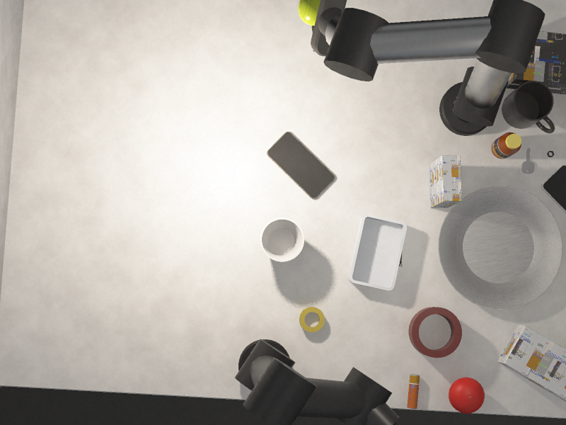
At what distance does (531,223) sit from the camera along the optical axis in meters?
2.267

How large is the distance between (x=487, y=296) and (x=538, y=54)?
516mm

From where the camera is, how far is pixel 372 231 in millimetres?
2262

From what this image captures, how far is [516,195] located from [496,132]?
144mm

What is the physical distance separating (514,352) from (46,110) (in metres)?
1.108

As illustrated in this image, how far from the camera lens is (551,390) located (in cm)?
218.2

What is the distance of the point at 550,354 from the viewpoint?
2.188 metres

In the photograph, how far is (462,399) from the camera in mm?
2176

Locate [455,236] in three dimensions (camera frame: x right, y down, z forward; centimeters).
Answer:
(36.6, 5.0, 225.8)

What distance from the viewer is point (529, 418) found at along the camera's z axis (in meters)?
3.029

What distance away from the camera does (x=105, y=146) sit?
89.22 inches

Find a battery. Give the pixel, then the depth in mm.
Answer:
(413, 391), 2220 mm

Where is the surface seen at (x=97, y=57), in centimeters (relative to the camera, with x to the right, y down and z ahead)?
(-39.7, -33.2, 228.1)

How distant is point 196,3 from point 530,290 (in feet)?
3.094

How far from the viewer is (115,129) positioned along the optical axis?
2.270 m
